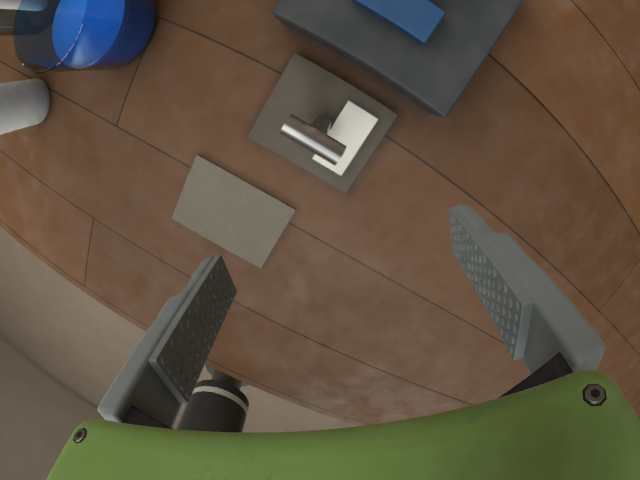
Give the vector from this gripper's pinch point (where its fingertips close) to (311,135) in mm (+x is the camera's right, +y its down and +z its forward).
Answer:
(-13, -75, 63)

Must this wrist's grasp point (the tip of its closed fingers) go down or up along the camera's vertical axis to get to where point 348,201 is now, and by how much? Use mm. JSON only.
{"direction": "up", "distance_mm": 48}

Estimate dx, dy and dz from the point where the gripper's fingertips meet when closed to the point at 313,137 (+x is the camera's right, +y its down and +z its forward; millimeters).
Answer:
(-11, -74, 64)

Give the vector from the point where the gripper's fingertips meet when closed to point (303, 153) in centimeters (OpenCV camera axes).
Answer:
(-2.4, -9.5, 18.1)

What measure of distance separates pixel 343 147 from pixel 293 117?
1.55 inches

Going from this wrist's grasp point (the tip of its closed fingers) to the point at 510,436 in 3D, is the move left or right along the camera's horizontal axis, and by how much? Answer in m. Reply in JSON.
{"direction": "right", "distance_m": 0.019}

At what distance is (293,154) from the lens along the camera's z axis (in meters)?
0.33

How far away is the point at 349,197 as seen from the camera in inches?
13.86

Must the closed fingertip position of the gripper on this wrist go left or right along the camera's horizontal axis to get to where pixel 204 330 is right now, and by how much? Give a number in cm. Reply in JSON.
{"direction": "left", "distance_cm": 5.3}

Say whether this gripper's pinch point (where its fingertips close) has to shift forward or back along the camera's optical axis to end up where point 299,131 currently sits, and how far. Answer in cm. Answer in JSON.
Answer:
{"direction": "forward", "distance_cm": 6.2}

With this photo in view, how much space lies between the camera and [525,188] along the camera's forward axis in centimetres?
33.1

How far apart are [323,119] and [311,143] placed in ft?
0.28

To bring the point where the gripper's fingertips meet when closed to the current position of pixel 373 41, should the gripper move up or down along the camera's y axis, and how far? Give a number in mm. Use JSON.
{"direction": "up", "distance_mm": 172}

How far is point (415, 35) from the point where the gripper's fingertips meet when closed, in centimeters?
19.9

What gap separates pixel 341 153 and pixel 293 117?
0.04 m

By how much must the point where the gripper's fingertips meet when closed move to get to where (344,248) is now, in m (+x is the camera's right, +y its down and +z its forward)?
(0.022, 0.004, 0.234)

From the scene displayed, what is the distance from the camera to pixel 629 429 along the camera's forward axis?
0.03 m

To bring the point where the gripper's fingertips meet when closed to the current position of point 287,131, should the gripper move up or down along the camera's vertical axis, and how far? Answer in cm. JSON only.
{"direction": "up", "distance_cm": 7.8}

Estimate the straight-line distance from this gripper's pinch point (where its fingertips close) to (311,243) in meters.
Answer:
0.23

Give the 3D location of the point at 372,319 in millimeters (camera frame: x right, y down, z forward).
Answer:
(70, 106, 424)
